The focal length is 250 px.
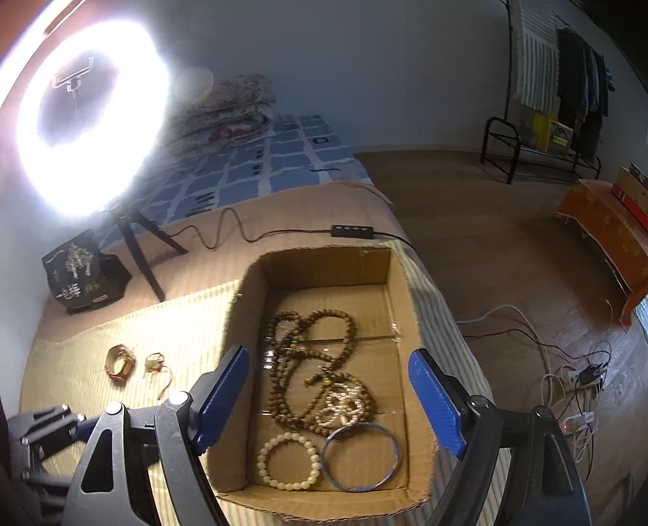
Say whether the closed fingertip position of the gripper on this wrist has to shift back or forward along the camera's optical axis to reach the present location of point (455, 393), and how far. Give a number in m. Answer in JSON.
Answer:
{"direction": "back", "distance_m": 0.052}

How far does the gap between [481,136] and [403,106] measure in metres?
0.721

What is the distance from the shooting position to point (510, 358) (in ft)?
1.726

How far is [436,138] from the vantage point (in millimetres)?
1476

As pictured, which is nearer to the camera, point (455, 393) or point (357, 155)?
point (455, 393)

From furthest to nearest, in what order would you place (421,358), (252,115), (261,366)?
(252,115) > (261,366) > (421,358)

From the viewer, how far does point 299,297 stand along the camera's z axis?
31.3 cm

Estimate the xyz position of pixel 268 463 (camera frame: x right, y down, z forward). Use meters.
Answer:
(-0.055, 0.175, 0.188)

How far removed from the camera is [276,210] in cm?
48.2

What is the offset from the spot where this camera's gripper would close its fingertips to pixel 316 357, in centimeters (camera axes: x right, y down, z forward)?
(-1.2, 4.6, 13.1)

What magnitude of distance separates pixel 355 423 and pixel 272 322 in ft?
0.484

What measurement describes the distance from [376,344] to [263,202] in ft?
1.280

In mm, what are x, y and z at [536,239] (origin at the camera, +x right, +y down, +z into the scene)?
(948, -187, 819)

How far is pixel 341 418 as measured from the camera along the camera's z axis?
0.205 meters

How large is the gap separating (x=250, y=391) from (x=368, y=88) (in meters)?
1.666

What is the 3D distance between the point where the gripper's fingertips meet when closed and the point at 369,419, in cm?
13.1

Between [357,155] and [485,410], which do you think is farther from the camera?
[357,155]

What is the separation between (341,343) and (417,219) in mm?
843

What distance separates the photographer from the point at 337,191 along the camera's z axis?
0.507 meters

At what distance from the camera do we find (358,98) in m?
1.247

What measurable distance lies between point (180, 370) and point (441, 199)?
3.896ft

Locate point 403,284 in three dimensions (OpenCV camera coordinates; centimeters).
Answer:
(7.9, 0.3, 24.6)

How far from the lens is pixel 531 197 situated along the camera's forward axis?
3.477 ft

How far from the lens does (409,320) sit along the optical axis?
230 mm

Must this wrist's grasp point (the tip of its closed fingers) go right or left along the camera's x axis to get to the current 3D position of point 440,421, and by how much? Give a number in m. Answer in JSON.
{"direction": "right", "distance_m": 0.041}

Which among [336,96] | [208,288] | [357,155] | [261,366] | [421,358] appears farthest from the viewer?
[357,155]

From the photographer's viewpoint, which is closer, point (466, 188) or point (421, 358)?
point (421, 358)
